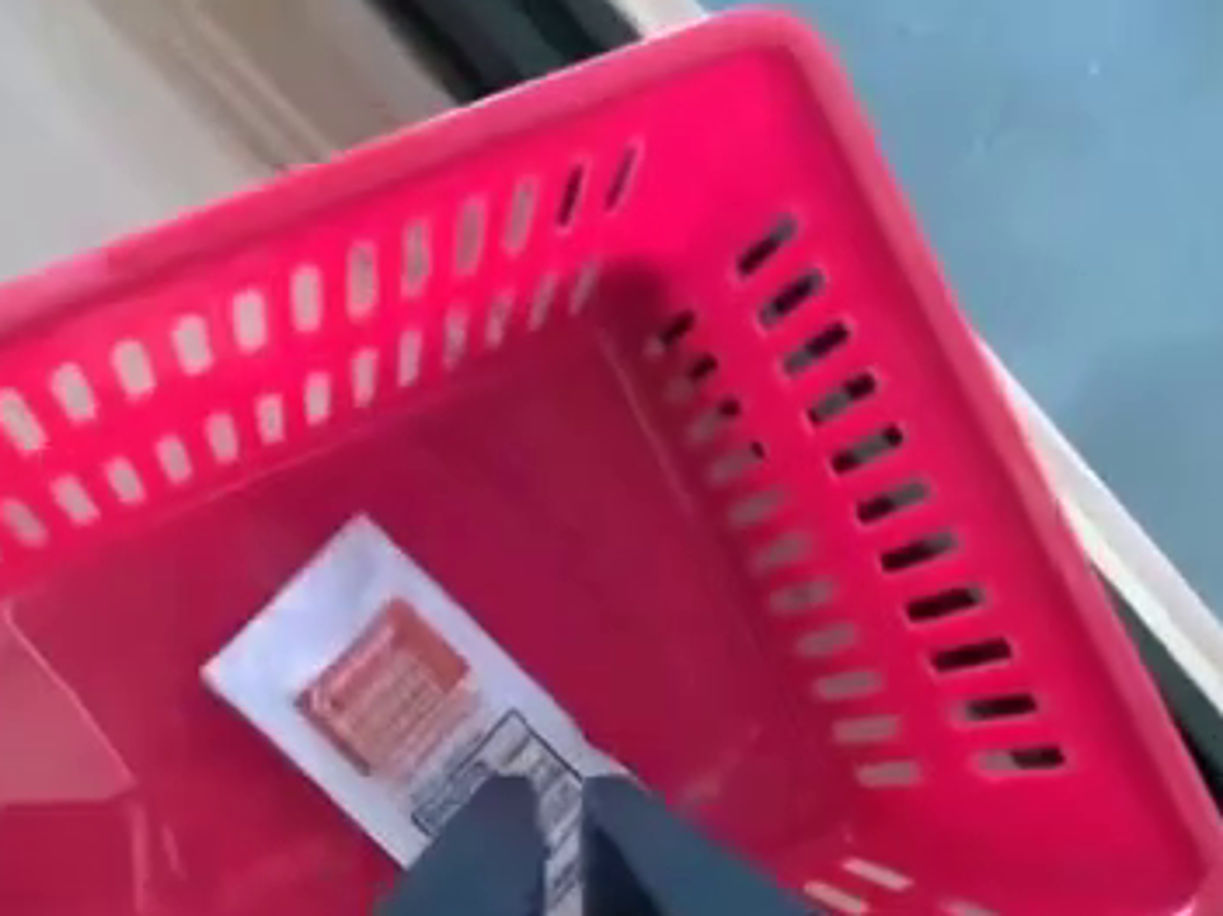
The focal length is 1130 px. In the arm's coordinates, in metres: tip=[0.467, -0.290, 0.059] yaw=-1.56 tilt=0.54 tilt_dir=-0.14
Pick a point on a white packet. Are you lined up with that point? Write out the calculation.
White packet: at (367, 677)
Going straight down, the gripper lands at: (499, 818)
Gap right in the picture: about -0.019 m
Gap up in the picture: about 0.018 m
Picture right, in the arm's axes = (cos(yaw), sin(yaw)) = (cos(-1.56), sin(-1.56)) = (0.011, -1.000)
Picture up, in the arm's axes = (-sin(yaw), cos(yaw)) = (1.000, 0.011)
Move = gap right * picture right + gap up * picture up = -0.019 * (0.011, -1.000) + 0.018 * (1.000, 0.011) = (0.018, 0.019) m
Target = tip + move = (0.467, -0.290) + (0.018, 0.019) = (0.485, -0.271) m
Distance to move = sqrt(0.018^2 + 0.019^2) = 0.026 m
Lined up (within 0.02 m)? 0.026 >= 0.02, so no
